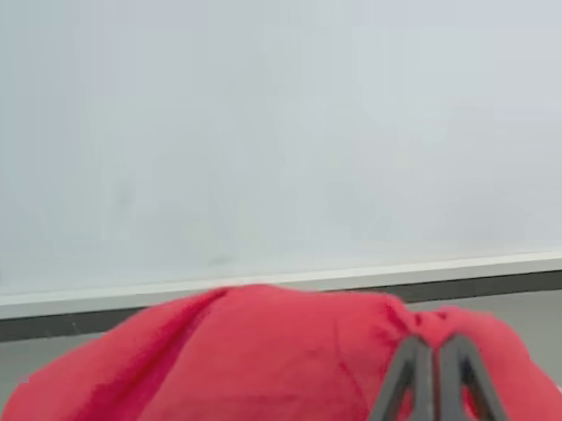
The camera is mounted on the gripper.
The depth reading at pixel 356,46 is 561 mm.
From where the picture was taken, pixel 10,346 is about 763 mm away.
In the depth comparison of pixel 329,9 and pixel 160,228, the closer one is pixel 329,9.
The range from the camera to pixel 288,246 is 701 mm.
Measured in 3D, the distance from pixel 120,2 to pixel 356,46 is 207 mm.
